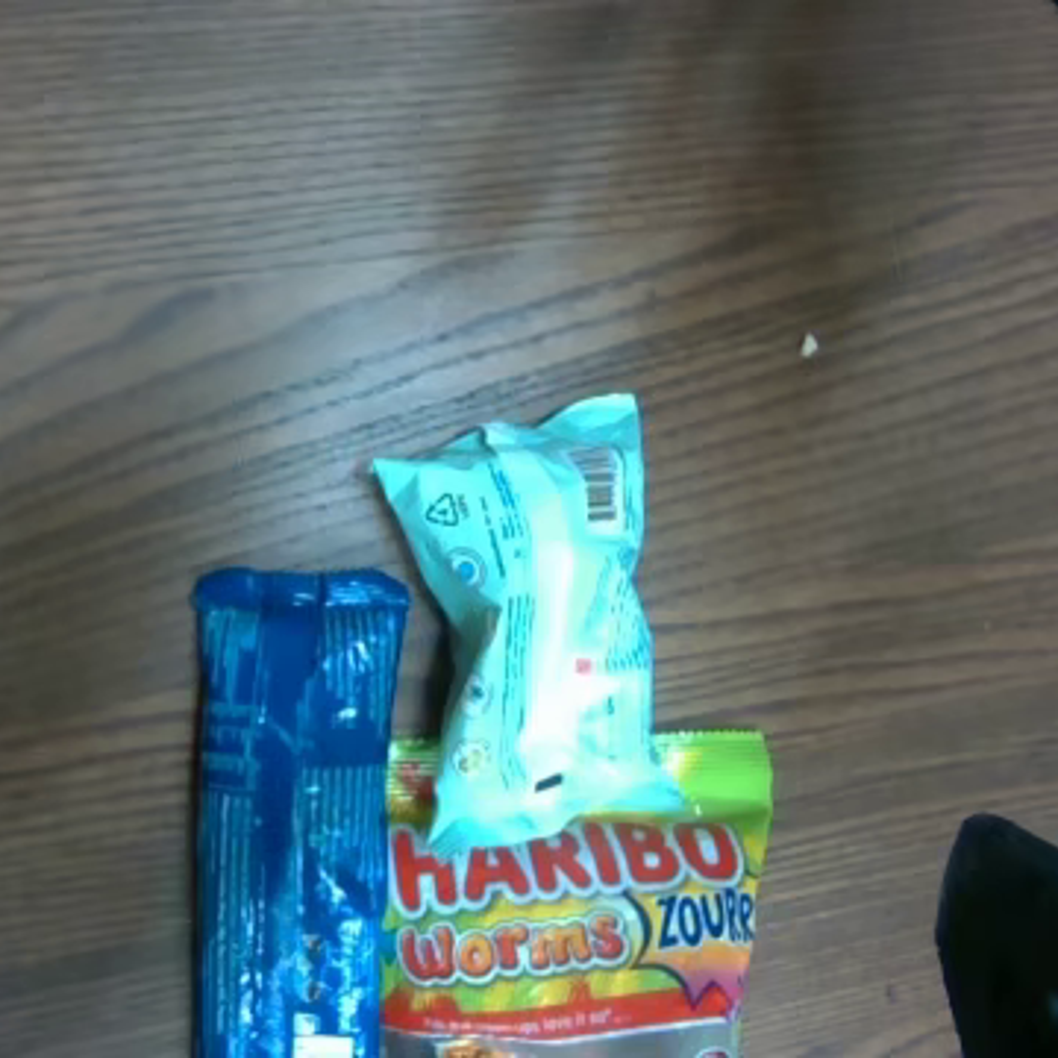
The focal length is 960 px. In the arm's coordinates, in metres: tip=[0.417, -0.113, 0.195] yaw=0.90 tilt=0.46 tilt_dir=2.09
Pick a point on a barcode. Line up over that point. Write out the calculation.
Barcode: pixel (592, 459)
Where the gripper would land: (307, 631)
Error right in the image ≈ 0.081 m
Error up in the image ≈ 0.050 m
Image right, in the arm's axes = (cos(yaw), sin(yaw)) = (cos(0.90), sin(0.90)) = (0.622, 0.783)
Image up, in the arm's axes = (-sin(yaw), cos(yaw)) = (-0.783, 0.622)
Move = error right × image right + error up × image up = 0.081 × (0.622, 0.783) + 0.050 × (-0.783, 0.622) = (0.011, 0.095) m
Goal = tip + move = (0.417, -0.113) + (0.011, 0.095) = (0.428, -0.018) m
Distance to move = √(0.011² + 0.095²) = 0.096 m
Lined up before the move (within 0.02 m)? 0.096 ≥ 0.02, so no
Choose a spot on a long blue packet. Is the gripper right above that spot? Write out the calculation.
Long blue packet: pixel (298, 630)
Where the gripper would land: (307, 631)
Error right in the image ≈ -0.003 m
Error up in the image ≈ 0.000 m
Image right, in the arm's axes = (cos(yaw), sin(yaw)) = (cos(0.90), sin(0.90)) = (0.622, 0.783)
Image up, in the arm's axes = (-sin(yaw), cos(yaw)) = (-0.783, 0.622)
Move = error right × image right + error up × image up = -0.003 × (0.622, 0.783) + 0.000 × (-0.783, 0.622) = (-0.002, -0.002) m
Goal = tip + move = (0.417, -0.113) + (-0.002, -0.002) = (0.415, -0.115) m
Distance to move = √((-0.002)² + (-0.002)²) = 0.003 m
Lined up (within 0.02 m)? 0.003 < 0.02, so yes
